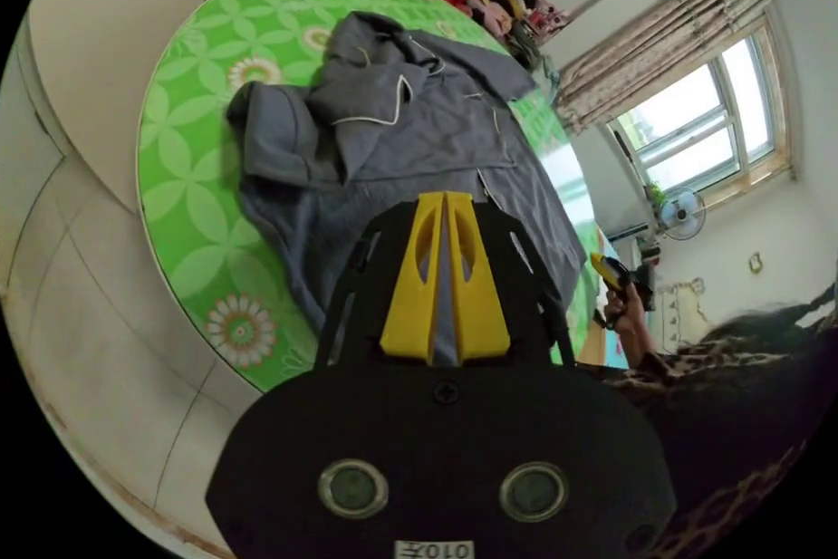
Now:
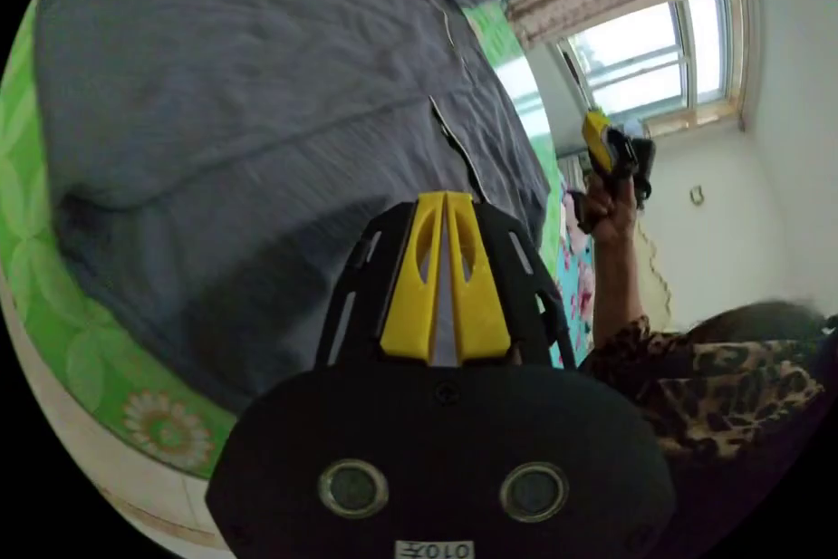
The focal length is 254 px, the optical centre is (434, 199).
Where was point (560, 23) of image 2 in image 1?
[607, 103]
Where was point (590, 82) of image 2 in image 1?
[643, 159]
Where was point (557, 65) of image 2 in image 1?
[609, 145]
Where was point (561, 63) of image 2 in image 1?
[613, 143]
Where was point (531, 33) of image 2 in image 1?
[581, 115]
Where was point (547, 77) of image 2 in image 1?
[597, 158]
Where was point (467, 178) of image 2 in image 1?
hidden
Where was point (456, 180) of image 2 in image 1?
hidden
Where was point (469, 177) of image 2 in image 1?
hidden
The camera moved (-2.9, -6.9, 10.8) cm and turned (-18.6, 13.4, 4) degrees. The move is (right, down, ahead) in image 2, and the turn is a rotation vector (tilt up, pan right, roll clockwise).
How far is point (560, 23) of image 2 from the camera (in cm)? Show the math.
Match in image 1: (607, 103)
Lens distortion: too large to triangulate
Depth by eye: about 172.1 cm
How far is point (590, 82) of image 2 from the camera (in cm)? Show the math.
Match in image 1: (643, 159)
Lens distortion: too large to triangulate
Depth by eye: about 260.3 cm
